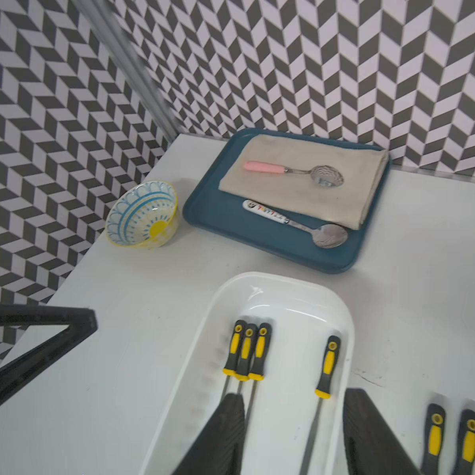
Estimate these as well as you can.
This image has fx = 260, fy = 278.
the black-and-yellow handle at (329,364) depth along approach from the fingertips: 15 cm
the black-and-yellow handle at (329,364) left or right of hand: right
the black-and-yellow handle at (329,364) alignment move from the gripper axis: 6 cm right and 15 cm down
